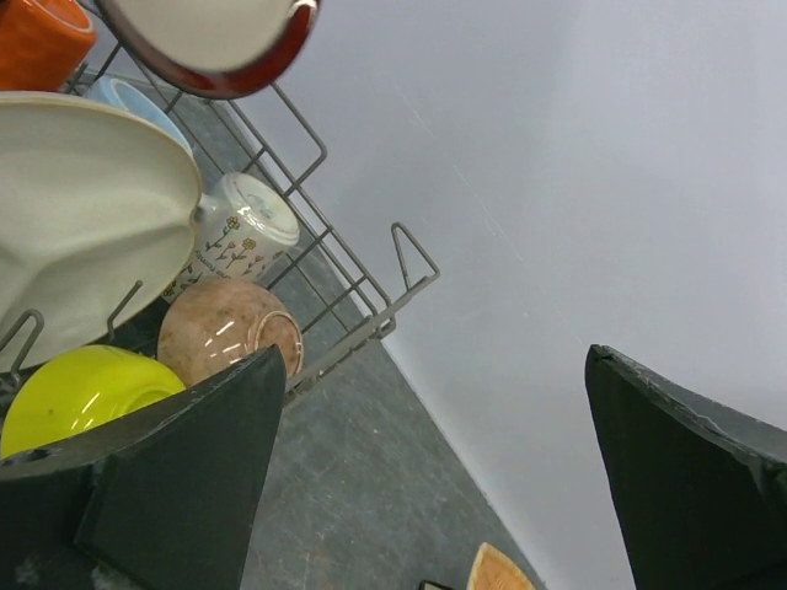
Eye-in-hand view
> Suppose a sheet of paper hides the photo's left half. Would most of the tan bowl at [226, 318] be hidden?
Yes.
> After mirroring the image top-to-bottom, is the red-rimmed plate at [219, 46] on the left or right side?
Left.
